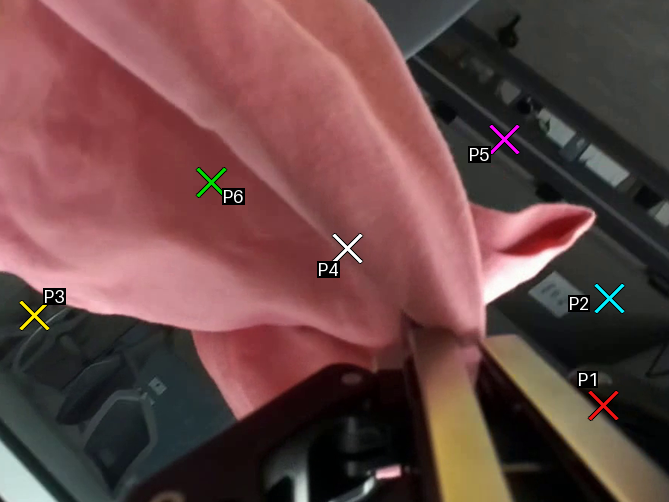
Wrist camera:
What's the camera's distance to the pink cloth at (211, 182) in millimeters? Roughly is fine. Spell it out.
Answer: one hundred fifty-seven millimetres
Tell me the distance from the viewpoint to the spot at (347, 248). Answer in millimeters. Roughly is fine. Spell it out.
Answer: one hundred thirty-one millimetres
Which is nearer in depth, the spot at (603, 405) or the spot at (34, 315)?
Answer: the spot at (603, 405)
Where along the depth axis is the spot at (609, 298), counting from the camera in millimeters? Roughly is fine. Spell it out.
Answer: two thousand one hundred thirty-one millimetres
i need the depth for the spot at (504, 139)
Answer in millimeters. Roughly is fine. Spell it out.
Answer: one thousand nine hundred eighty-eight millimetres
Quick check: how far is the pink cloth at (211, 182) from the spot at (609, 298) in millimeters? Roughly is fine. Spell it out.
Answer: two thousand two hundred sixty-two millimetres
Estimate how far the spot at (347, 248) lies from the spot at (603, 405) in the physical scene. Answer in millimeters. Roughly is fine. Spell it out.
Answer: sixty-four millimetres
